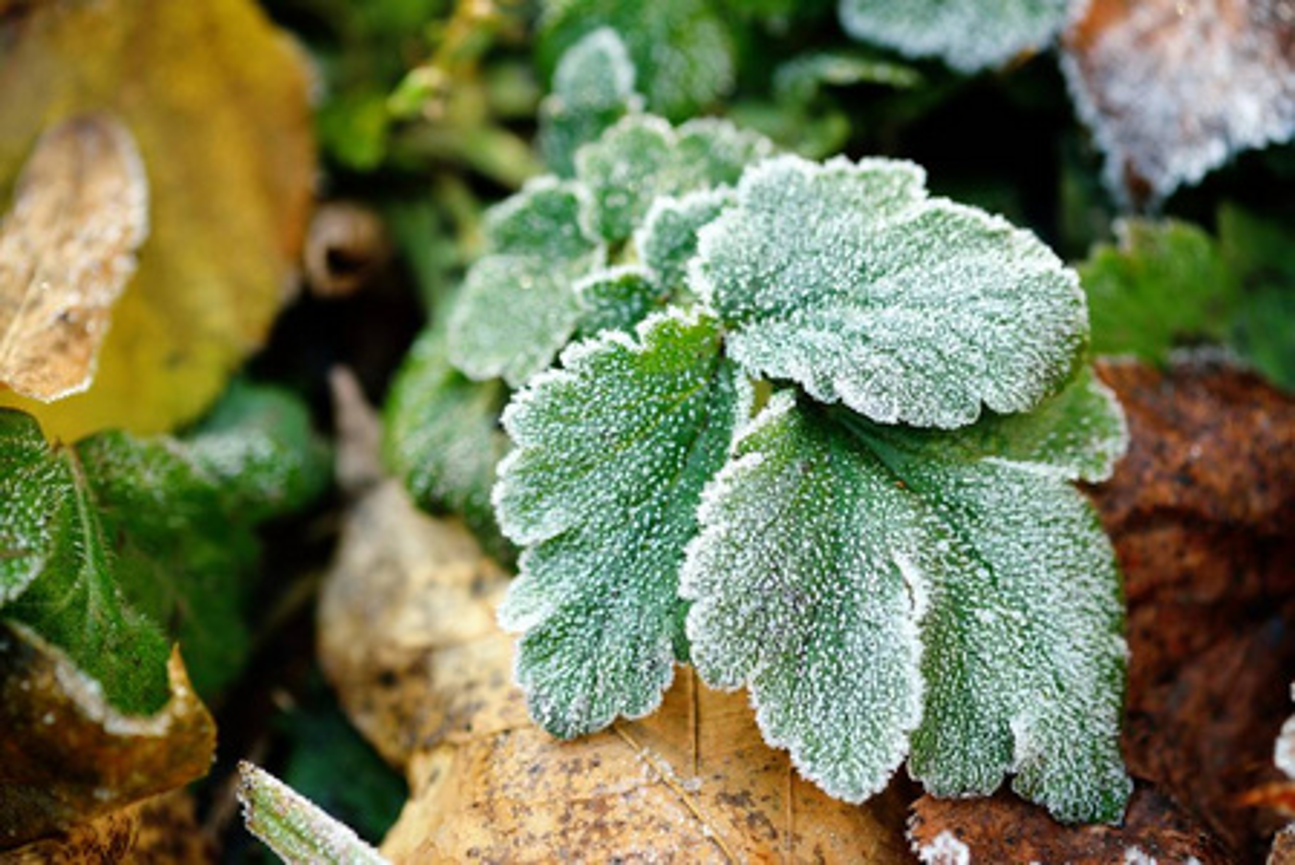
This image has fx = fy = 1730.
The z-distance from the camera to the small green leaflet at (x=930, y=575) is 160mm.
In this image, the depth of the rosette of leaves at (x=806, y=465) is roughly 162mm.
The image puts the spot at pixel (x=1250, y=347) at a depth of 207mm.
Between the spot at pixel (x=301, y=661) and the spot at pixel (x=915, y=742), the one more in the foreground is the spot at pixel (x=915, y=742).
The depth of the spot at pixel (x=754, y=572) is 157mm.
